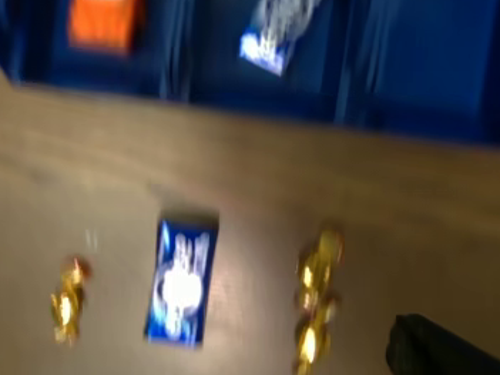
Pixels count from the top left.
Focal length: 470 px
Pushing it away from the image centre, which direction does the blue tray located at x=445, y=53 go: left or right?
Right.
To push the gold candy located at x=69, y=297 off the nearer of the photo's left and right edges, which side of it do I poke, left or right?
Right.
